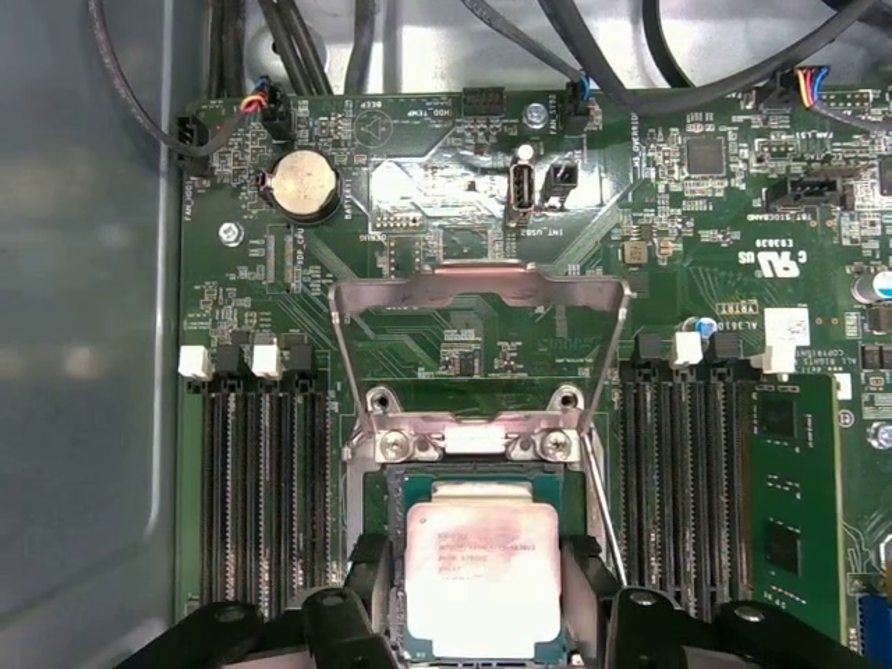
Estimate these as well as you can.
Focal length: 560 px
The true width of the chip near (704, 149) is 1.2 cm.
